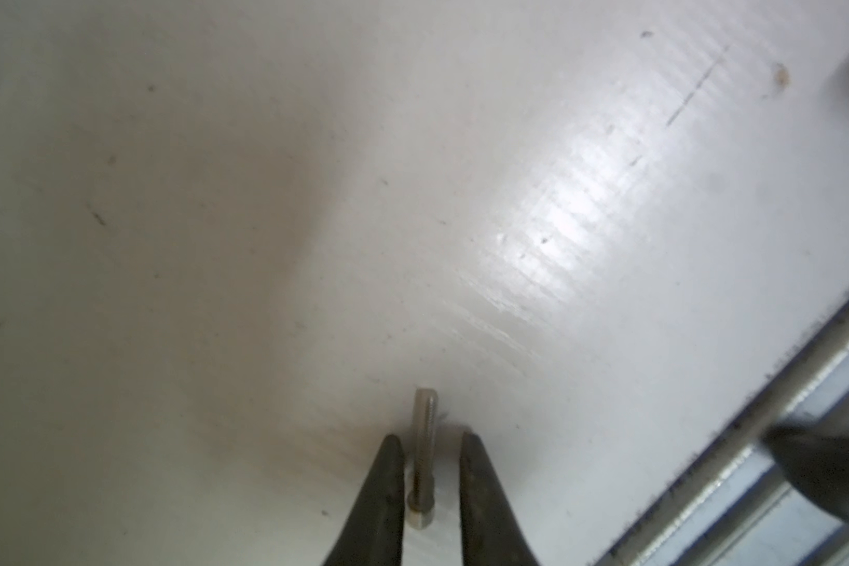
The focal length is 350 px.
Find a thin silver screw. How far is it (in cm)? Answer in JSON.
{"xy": [423, 453], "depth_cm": 9.4}
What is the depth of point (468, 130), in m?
0.077
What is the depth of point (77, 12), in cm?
7.2
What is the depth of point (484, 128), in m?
0.077
